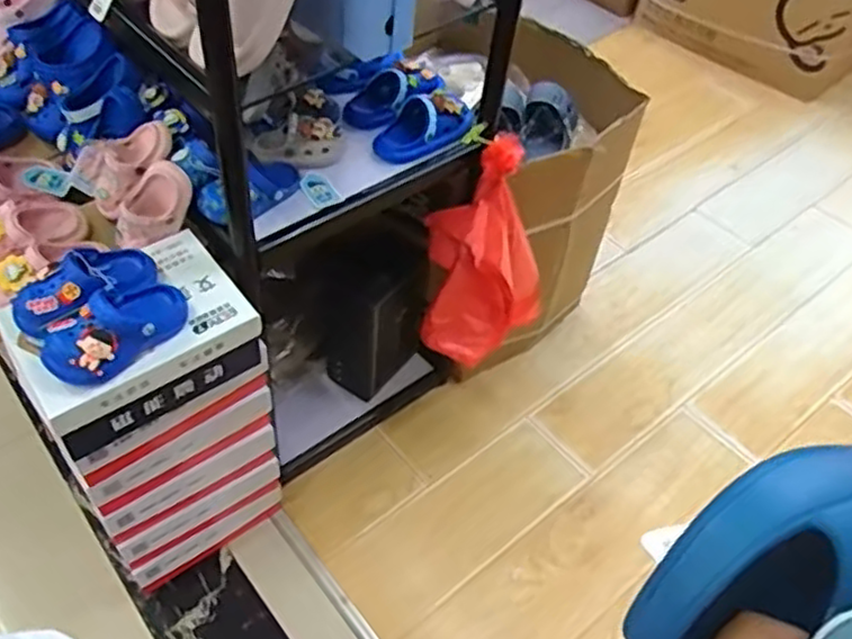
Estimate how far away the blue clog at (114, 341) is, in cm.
93.8
